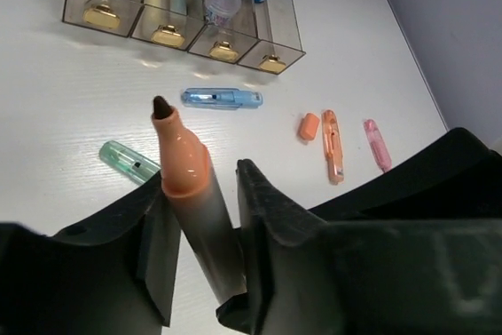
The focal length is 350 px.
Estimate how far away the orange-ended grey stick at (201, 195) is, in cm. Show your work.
True span ≈ 1.5 cm
Edges: (171, 206), (219, 190)
Apparent span = √((219 - 171)² + (206 - 190)²) = 51 px
Distance = focal length · true span / apparent span = 350 · 1.5 / 51 = 10.3 cm
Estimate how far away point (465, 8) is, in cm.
74.9
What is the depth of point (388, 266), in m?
0.032
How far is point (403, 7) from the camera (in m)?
0.863
